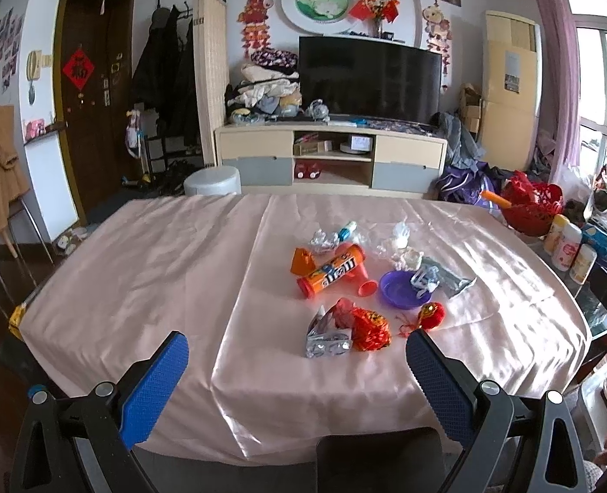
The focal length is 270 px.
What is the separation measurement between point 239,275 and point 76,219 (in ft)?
5.594

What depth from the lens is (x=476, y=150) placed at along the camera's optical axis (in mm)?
1463

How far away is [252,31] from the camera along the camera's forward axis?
1.528 meters

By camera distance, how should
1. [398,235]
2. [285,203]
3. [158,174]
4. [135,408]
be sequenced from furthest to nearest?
[158,174] > [285,203] > [398,235] > [135,408]

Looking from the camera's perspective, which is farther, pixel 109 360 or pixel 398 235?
pixel 398 235

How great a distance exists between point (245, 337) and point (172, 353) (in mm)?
206

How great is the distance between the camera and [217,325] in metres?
0.298

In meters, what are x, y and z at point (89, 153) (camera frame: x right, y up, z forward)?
(-1.731, 0.780, 1.564)

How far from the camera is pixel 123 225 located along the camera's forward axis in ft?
1.744

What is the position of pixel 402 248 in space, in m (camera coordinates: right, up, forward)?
(0.156, -0.003, 0.401)

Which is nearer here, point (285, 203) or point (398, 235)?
point (398, 235)

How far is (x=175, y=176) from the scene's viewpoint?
1866 millimetres

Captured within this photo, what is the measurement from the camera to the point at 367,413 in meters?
0.248

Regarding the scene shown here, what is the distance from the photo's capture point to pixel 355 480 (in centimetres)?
24.7

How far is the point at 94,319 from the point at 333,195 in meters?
0.578

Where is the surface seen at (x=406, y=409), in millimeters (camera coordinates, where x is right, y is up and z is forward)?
(119, -185, 249)

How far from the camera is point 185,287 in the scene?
355mm

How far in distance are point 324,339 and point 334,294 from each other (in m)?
0.098

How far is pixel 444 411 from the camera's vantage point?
0.068 m

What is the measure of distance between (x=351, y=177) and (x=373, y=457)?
1.631 m

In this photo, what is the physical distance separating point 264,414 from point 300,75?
1.934 meters

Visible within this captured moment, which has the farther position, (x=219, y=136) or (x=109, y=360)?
(x=219, y=136)

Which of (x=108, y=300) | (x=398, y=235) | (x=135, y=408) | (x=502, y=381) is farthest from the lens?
(x=398, y=235)
